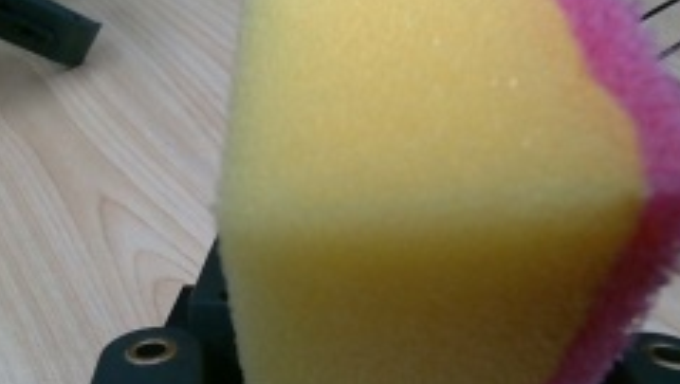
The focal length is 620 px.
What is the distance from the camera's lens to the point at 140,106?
256mm

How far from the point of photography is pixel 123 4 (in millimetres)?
313

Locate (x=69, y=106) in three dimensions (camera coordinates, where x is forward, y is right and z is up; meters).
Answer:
(0.259, -0.114, 0.036)

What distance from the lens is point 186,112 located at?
0.25 metres

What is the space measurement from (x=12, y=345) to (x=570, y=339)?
18.2 cm

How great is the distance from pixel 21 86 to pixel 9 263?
0.10 metres

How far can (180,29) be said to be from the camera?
29.3cm

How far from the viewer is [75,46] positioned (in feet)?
0.87

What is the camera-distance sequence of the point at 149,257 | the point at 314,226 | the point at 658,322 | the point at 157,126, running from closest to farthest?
the point at 314,226 < the point at 658,322 < the point at 149,257 < the point at 157,126

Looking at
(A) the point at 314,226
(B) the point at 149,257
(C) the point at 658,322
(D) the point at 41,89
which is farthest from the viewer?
(D) the point at 41,89

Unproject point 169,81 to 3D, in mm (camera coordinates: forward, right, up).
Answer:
(267, -74, 47)

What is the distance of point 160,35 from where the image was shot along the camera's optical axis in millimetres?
292

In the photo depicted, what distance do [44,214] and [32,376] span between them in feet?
0.22

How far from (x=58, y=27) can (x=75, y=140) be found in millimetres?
52

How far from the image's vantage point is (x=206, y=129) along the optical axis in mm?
242

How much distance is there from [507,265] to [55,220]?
20.7 cm

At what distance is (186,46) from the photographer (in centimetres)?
28.3

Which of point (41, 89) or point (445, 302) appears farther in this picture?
point (41, 89)

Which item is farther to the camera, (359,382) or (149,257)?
(149,257)

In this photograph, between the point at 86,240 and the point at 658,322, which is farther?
the point at 86,240

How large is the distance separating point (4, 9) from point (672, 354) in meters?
0.26

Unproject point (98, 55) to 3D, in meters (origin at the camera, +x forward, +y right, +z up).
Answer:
(0.285, -0.111, 0.062)

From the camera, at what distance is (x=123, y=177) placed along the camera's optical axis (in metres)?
0.23
